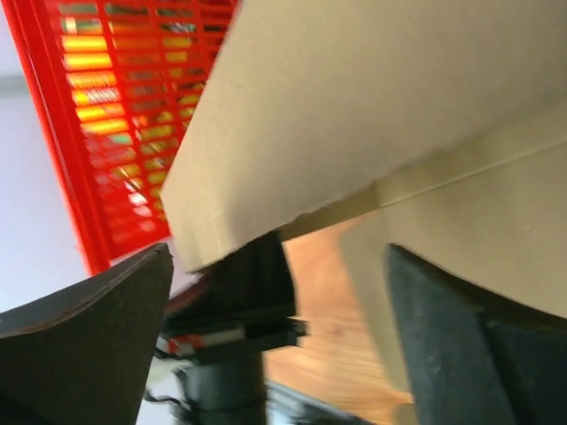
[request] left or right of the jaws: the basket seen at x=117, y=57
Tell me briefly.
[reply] Left, no doubt.
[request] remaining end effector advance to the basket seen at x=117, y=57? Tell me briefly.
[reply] About 268mm, forward only.
